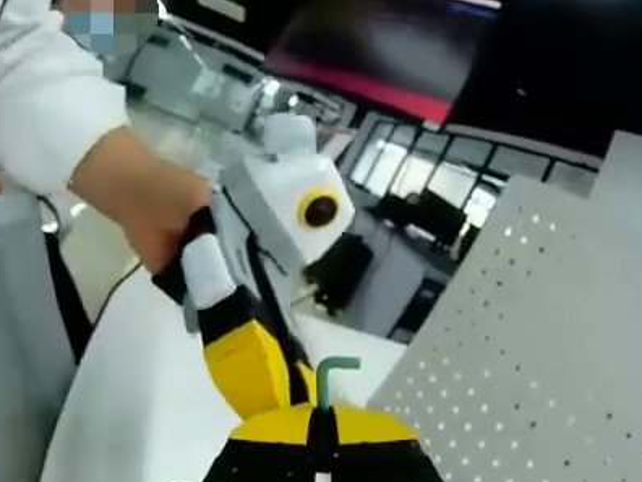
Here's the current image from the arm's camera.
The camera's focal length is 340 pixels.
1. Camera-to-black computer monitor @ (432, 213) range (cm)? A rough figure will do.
Approximately 282 cm.
